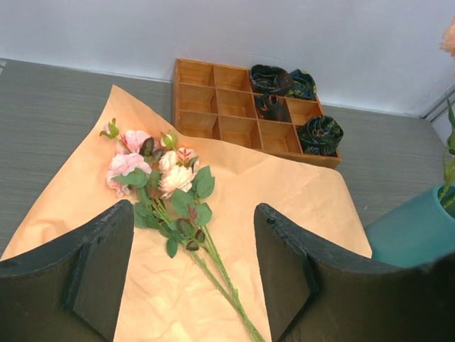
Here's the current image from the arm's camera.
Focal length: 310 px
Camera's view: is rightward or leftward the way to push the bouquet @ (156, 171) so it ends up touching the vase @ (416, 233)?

rightward

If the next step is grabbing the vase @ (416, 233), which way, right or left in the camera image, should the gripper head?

right

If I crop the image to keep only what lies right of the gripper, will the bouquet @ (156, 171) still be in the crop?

no

